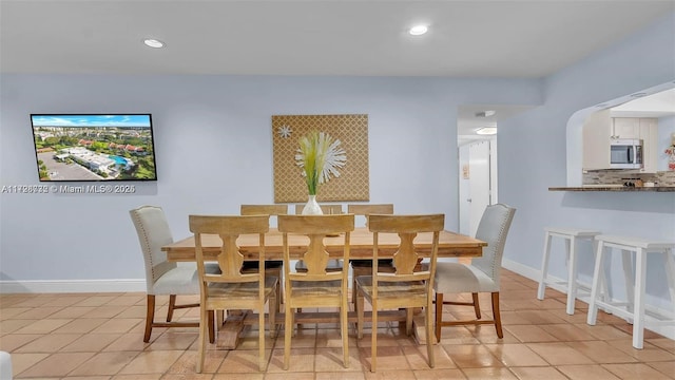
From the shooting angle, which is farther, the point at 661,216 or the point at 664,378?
the point at 661,216

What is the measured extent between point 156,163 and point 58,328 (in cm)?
174

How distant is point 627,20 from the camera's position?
249 cm

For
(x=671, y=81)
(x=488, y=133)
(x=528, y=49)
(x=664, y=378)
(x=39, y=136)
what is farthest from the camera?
(x=488, y=133)

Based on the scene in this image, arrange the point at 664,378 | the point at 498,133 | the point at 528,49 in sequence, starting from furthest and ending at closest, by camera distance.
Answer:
the point at 498,133, the point at 528,49, the point at 664,378

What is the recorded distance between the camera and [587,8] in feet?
7.61

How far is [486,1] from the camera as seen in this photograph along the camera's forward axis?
2.22 m

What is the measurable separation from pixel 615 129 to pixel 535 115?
5.04 feet

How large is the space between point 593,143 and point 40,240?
19.2 ft

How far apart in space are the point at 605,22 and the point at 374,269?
2.56 m

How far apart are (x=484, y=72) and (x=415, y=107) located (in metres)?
0.81

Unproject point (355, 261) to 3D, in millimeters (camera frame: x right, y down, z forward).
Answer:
(153, 590, 2762)

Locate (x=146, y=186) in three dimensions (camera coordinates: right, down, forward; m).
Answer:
(-2.11, -0.04, 3.68)

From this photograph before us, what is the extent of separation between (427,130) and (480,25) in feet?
4.51

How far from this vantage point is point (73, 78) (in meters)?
3.59

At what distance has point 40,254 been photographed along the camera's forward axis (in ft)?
11.9

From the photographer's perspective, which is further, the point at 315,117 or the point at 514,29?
the point at 315,117

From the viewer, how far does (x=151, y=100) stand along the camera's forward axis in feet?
12.0

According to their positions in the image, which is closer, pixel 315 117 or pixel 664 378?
pixel 664 378

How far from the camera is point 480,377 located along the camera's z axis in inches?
76.2

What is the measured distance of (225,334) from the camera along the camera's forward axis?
2309 mm

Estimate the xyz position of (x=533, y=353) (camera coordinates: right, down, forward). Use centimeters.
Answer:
(129, 108, 221)

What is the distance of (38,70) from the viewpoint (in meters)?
3.45
